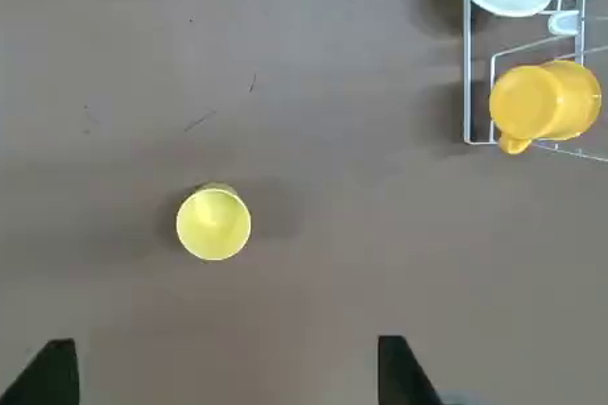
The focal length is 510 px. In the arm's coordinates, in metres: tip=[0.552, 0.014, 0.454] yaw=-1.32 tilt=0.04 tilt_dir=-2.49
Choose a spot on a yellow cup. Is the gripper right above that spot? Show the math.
Yellow cup: pixel (550, 99)
Spot straight below the gripper: (248, 149)
Offset right in the image ≈ 0.256 m
Offset up in the image ≈ 0.062 m
Image right, in the arm's axes = (cos(yaw), sin(yaw)) = (cos(-1.32), sin(-1.32)) = (0.248, -0.969)
Image up, in the arm's axes = (-sin(yaw), cos(yaw)) = (0.969, 0.248)
Move = offset right · image right + offset up · image up = 0.256 · (0.248, -0.969) + 0.062 · (0.969, 0.248) = (0.124, -0.233) m
Goal = tip + move = (0.552, 0.014) + (0.124, -0.233) = (0.676, -0.219) m
Distance to move = √(0.124² + (-0.233)²) = 0.264 m
Lined up (within 0.02 m)? 0.264 ≥ 0.02, so no
